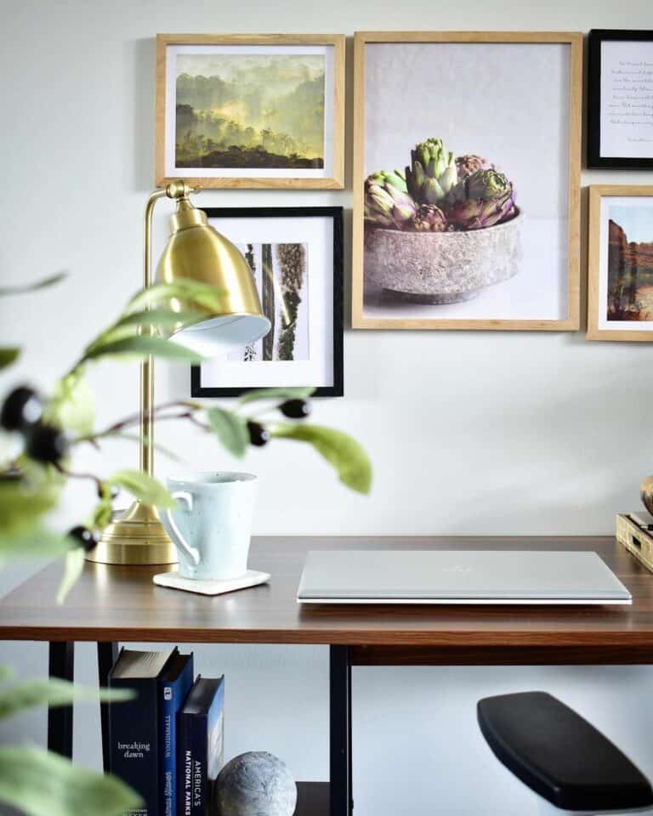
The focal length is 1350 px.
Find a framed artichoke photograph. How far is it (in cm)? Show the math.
Location: (467, 182)
Edges: (464, 327), (469, 34)
Size in pixels = √((469 − 464)² + (327 − 34)²) = 293 px
Real size ≈ 38.7 cm
Distance from the camera = focal length × real size ÷ size in pixels = 1350 × 38.7 ÷ 293 = 178.3 cm
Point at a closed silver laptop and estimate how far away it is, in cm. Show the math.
Location: (457, 578)
Edges: (302, 575), (626, 588)
Size in pixels = √((626 − 302)² + (588 − 575)²) = 324 px
Real size ≈ 35.4 cm
Distance from the camera = focal length × real size ÷ size in pixels = 1350 × 35.4 ÷ 324 = 147.5 cm
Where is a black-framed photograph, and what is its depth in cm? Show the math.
Location: (285, 300)
Edges: (275, 387), (297, 206)
Size in pixels = √((297 − 275)² + (387 − 206)²) = 182 px
Real size ≈ 24.1 cm
Distance from the camera = focal length × real size ÷ size in pixels = 1350 × 24.1 ÷ 182 = 178.8 cm
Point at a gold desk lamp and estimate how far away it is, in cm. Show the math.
Location: (199, 337)
Edges: (134, 561), (192, 190)
Size in pixels = √((192 − 134)² + (561 − 190)²) = 376 px
Real size ≈ 42.9 cm
Distance from the camera = focal length × real size ÷ size in pixels = 1350 × 42.9 ÷ 376 = 154.0 cm
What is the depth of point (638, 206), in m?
1.79
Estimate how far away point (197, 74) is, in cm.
179.1
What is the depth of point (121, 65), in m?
1.80
